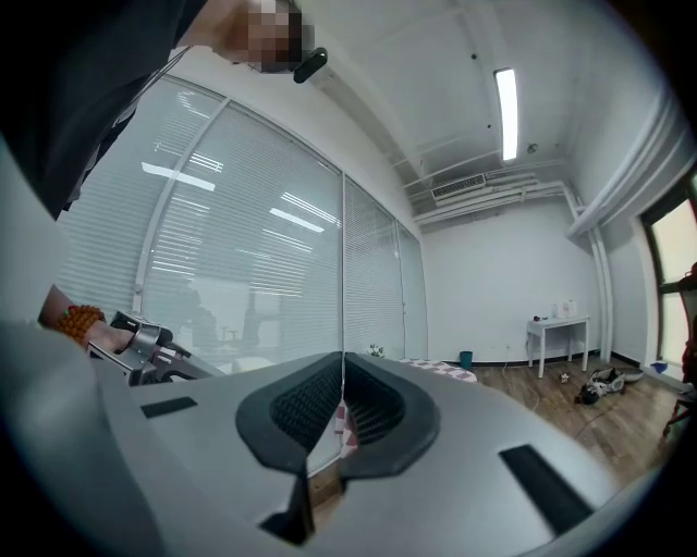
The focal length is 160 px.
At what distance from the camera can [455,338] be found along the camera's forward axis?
8.320 feet

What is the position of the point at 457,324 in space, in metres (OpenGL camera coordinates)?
(1.946, -0.885, -2.572)

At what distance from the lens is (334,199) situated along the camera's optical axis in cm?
130.2

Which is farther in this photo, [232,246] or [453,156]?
[453,156]

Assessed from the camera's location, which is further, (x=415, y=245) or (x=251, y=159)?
(x=415, y=245)

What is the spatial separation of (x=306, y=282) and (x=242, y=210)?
535 mm

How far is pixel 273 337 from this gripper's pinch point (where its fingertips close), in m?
0.80

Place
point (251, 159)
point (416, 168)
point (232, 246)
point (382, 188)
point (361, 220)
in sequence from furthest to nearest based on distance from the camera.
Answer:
point (416, 168) > point (382, 188) > point (361, 220) > point (251, 159) > point (232, 246)

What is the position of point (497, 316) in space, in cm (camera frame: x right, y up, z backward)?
(250.1, -68.8, -218.9)

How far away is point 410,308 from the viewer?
7.072ft

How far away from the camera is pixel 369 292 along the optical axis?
146.3cm

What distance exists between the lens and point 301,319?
0.90 metres

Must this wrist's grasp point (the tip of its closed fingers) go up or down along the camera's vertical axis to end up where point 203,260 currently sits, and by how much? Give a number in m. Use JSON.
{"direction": "up", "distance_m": 0.117}

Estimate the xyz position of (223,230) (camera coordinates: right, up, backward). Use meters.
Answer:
(-0.589, 0.213, -0.650)

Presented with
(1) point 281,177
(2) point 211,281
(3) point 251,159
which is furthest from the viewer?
(1) point 281,177

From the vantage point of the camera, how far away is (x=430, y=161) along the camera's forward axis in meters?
2.33

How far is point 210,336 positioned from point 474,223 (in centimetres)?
393.3

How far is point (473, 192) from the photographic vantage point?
2.23 m

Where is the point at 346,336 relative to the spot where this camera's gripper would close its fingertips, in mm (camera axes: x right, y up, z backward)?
(-10, -392, -1042)

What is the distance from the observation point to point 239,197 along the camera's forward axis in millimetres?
716

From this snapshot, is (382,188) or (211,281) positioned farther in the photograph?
(382,188)

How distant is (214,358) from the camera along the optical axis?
531 millimetres

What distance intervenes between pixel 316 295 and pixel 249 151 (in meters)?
0.99

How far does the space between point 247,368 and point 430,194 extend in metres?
3.73

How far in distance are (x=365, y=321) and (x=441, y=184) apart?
2.77m

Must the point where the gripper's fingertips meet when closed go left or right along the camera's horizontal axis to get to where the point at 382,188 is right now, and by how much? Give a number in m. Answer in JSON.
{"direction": "right", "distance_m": 0.473}

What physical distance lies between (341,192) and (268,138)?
73.1cm
